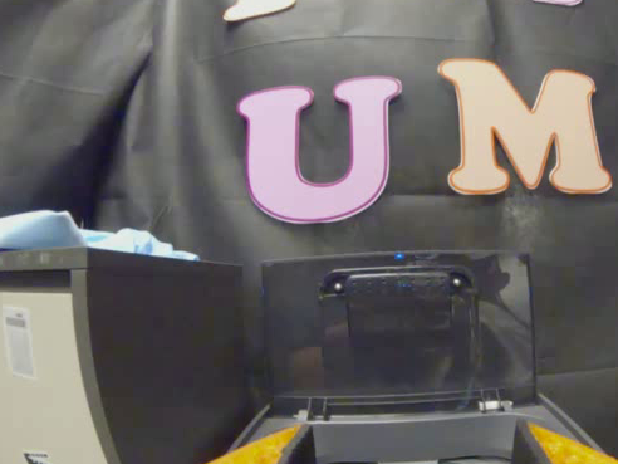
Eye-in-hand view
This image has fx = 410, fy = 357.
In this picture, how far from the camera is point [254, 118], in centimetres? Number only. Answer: 75.0
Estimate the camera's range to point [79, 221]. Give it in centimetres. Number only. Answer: 73.3
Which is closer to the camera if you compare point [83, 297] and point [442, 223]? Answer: point [83, 297]
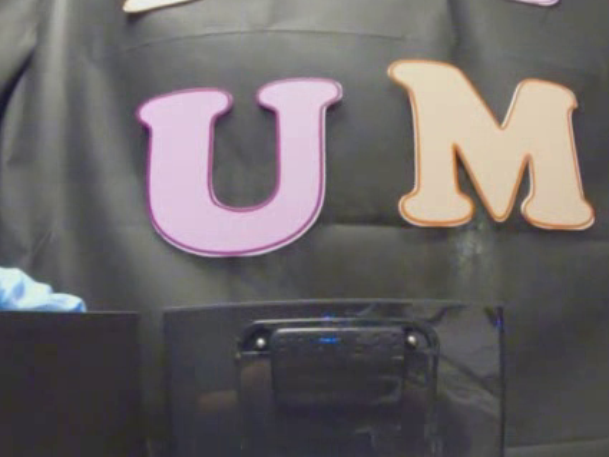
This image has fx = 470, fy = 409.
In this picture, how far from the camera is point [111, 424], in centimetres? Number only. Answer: 33.0
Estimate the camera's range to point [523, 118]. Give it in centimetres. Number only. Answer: 67.7
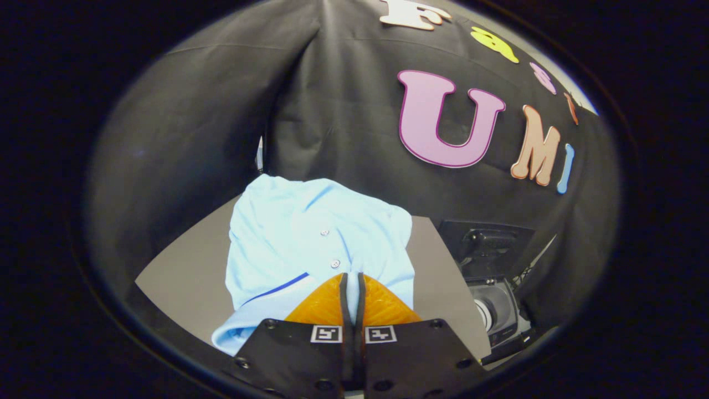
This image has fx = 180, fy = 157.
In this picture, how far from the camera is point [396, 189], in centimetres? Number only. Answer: 49.5
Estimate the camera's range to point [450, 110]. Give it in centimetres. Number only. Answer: 36.3
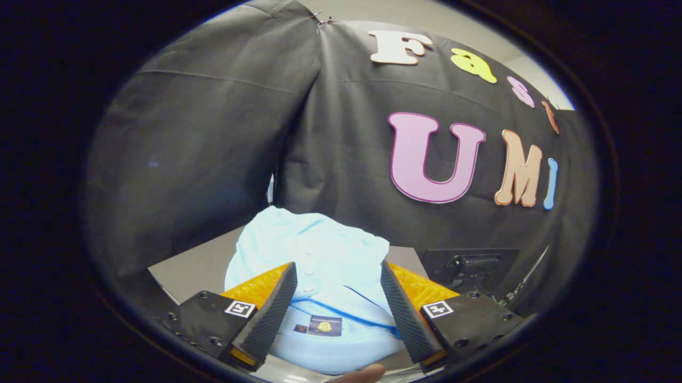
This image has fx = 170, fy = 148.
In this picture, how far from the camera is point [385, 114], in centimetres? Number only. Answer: 44.5
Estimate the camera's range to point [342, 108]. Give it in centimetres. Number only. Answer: 44.4
